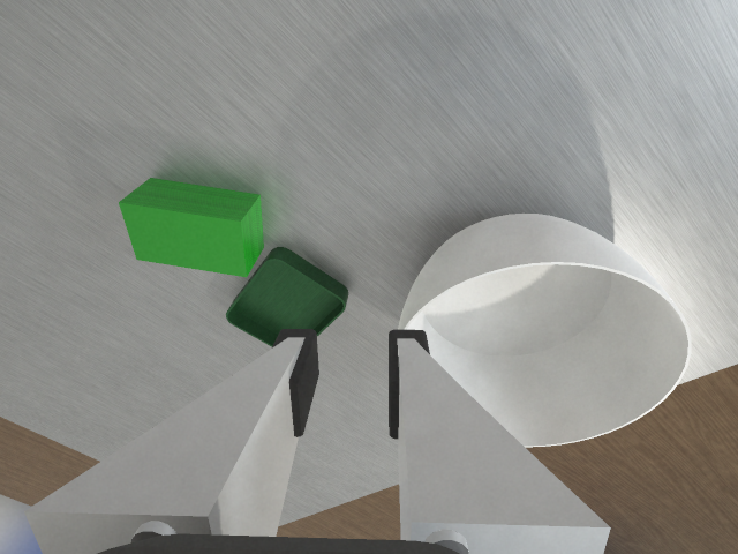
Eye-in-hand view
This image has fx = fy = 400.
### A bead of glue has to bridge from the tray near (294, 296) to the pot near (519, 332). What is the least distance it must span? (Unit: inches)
1.9 in

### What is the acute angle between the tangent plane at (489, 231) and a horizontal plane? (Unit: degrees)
77°

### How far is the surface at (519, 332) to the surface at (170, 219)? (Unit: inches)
10.3 in

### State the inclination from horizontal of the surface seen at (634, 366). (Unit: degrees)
82°

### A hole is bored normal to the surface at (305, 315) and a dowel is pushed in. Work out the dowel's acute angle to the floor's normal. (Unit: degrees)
0°

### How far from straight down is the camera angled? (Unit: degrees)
39°

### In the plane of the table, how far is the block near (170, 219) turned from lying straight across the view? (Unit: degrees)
6°

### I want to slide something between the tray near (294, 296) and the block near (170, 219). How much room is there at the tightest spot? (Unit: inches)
0.2 in

